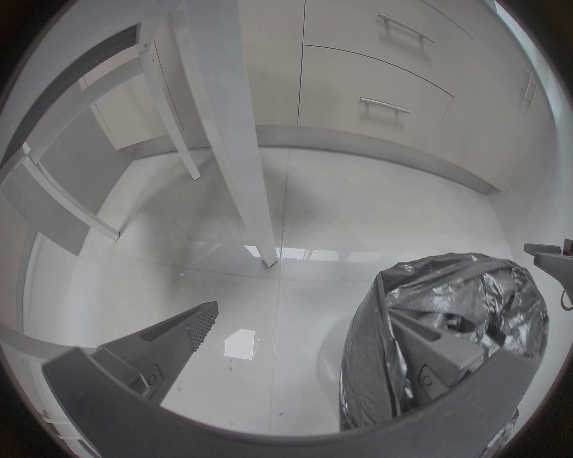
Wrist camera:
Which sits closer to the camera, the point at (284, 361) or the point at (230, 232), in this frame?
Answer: The point at (284, 361)
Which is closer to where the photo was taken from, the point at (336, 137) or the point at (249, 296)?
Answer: The point at (249, 296)
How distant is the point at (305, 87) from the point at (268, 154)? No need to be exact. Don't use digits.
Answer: Twenty-five centimetres
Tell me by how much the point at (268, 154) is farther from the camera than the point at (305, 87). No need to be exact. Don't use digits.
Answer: Twenty centimetres
